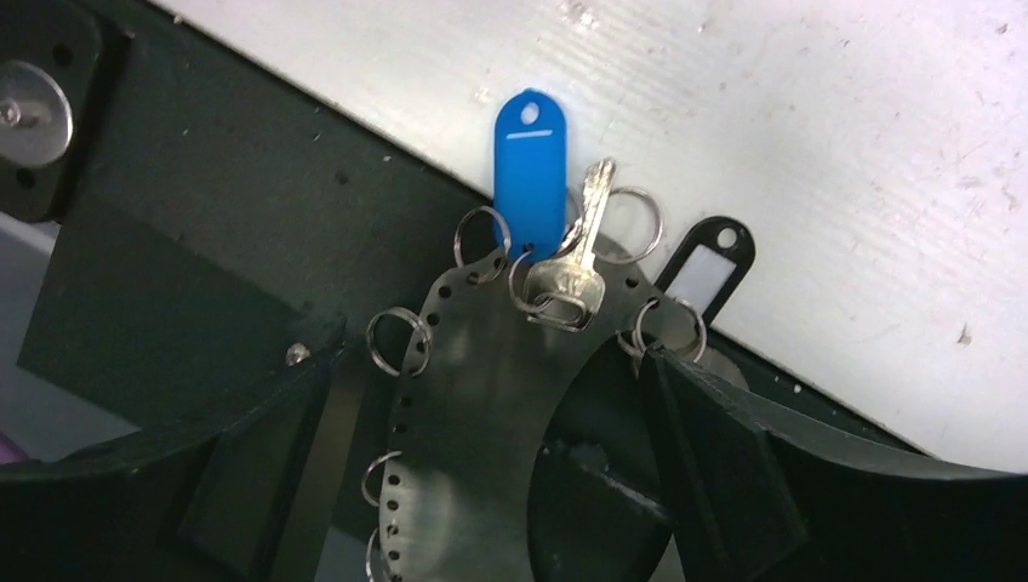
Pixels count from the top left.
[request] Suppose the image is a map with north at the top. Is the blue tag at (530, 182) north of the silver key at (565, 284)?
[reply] Yes.
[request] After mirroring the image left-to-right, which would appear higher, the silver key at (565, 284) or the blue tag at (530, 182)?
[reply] The blue tag.
